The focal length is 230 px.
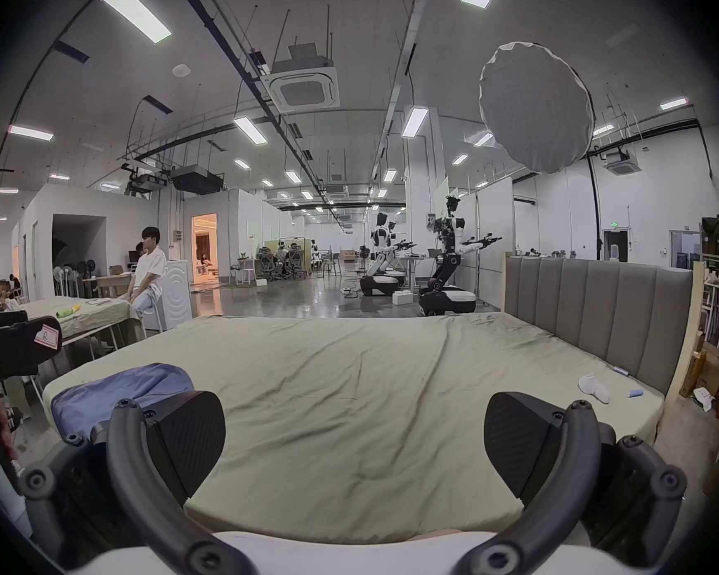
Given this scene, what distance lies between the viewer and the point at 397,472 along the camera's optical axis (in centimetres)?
31.4

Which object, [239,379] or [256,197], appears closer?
[239,379]

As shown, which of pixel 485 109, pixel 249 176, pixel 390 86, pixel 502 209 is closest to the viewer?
pixel 485 109

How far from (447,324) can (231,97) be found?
701.9 centimetres

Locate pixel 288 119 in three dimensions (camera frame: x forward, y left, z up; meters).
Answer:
(6.040, 2.245, 5.395)

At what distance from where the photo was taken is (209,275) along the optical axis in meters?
7.103

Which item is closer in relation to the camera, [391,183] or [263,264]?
[263,264]

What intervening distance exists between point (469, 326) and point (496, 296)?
2.346 m

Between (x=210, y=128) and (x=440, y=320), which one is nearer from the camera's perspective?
(x=440, y=320)

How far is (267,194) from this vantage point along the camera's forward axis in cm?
800.9

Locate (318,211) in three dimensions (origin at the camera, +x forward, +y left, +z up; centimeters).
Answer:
(805.2, 144.7, 272.5)

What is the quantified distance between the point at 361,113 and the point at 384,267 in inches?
201.95

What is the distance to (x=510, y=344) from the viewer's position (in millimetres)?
814

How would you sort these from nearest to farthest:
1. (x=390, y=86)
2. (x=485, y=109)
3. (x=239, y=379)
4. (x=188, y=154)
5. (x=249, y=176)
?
(x=239, y=379)
(x=485, y=109)
(x=390, y=86)
(x=188, y=154)
(x=249, y=176)

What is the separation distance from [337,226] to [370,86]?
15.617 ft

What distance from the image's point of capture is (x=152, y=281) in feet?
5.612

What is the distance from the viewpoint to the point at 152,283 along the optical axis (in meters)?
1.711

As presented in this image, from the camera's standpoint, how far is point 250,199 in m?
7.296

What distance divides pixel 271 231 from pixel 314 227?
1551 mm

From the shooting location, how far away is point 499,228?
9.023 ft

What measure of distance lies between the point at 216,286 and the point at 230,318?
6.111m

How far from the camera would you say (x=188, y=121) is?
463.7 centimetres

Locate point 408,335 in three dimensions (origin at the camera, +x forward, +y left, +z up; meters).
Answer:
(1.022, -0.220, -0.213)
